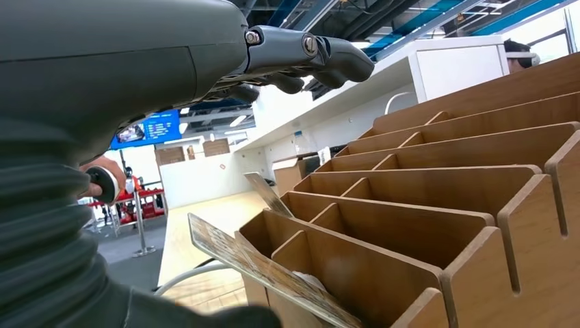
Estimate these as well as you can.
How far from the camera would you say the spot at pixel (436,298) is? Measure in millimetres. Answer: 72 millimetres
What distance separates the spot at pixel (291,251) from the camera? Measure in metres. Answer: 0.160 metres
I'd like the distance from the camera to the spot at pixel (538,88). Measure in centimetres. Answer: 14.6 centimetres
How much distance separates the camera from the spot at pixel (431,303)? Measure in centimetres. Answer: 7.1 centimetres
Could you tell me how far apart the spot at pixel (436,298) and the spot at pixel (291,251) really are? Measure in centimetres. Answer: 9.7 centimetres
